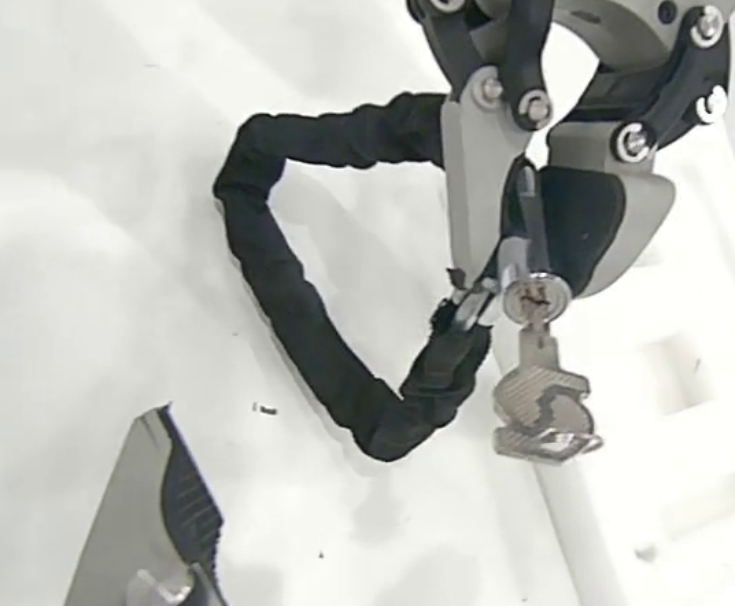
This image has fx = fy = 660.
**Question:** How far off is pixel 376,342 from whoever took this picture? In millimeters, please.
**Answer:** 376 mm

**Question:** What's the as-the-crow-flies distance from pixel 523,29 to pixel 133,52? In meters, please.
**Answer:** 0.323 m

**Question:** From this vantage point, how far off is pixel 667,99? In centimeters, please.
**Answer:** 15.8 cm

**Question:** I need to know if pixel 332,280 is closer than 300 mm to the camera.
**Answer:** Nope

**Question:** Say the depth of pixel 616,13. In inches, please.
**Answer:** 6.1 in

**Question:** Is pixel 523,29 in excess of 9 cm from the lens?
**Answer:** Yep

